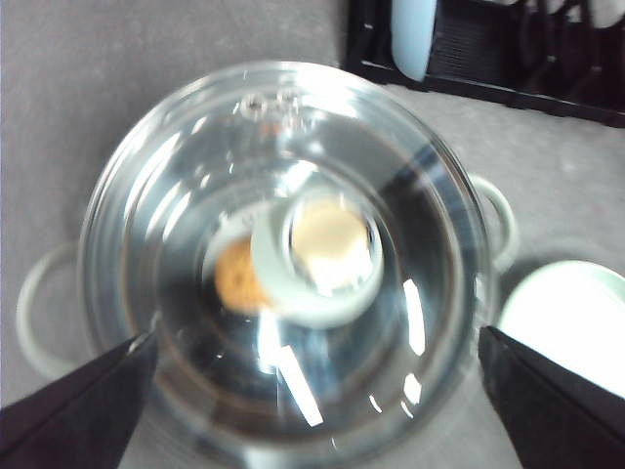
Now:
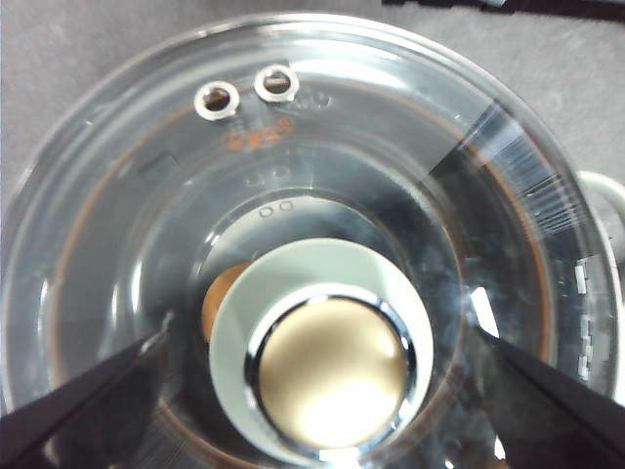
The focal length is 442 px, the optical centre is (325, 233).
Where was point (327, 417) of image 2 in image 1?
[328, 260]
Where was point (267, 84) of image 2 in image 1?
[282, 103]
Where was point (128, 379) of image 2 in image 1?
on the gripper
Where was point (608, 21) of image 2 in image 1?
[494, 102]
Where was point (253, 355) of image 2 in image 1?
[289, 225]
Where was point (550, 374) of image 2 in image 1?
on the gripper
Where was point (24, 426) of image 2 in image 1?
on the gripper
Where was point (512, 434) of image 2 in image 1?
on the gripper
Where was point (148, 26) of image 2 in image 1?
[170, 75]
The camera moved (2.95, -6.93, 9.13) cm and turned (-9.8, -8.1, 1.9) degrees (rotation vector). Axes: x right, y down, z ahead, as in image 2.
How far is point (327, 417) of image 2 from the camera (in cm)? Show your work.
Same point in image 1: (328, 260)
Lens distortion: small
Corrected for the turn = (328, 260) rotated by (9.8, 8.1, -1.9) degrees = (391, 183)
Shift in y = 183 - 417 = -234 px
Pixels from centre = 183 - 233 = -50 px
Depth = (focal length × move down - pixels from centre × move ahead) / shift = (442 × (-6.93) - (-50) × 9.13) / (-234) = (-3063.06 - (-456.5)) / (-234) = -2606.56 / (-234) = 11.1 cm
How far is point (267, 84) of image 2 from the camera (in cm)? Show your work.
Same point in image 1: (282, 103)
Lens distortion: small
Corrected for the turn = (282, 103) rotated by (9.8, 8.1, -1.9) degrees = (338, 17)
Shift in x = 338 - 267 = 71 px
Pixels from centre = 338 - 325 = 13 px
Depth = (focal length × move right - pixels from centre × move ahead) / shift = (442 × 2.95 - 13 × 9.13) / 71 = (1303.9 - 118.69) / 71 = 1185.21 / 71 = 16.7 cm
